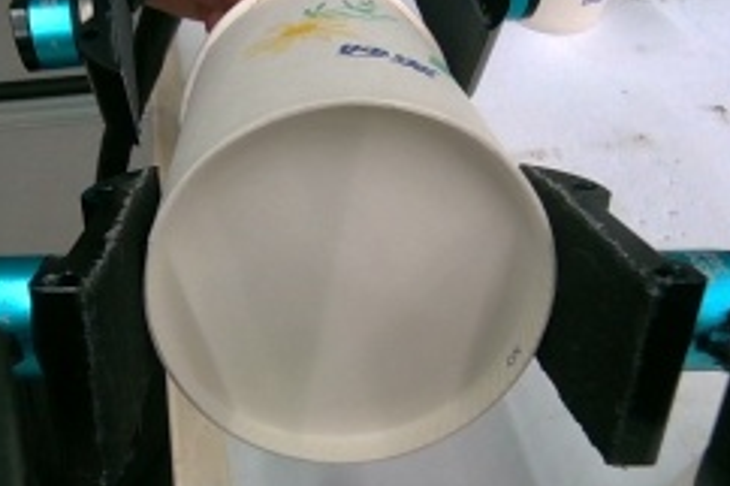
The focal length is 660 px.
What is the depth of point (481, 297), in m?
0.085
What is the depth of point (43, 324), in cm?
7.2
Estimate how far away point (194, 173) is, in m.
0.077
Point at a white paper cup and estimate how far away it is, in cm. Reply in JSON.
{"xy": [351, 267], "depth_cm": 8.2}
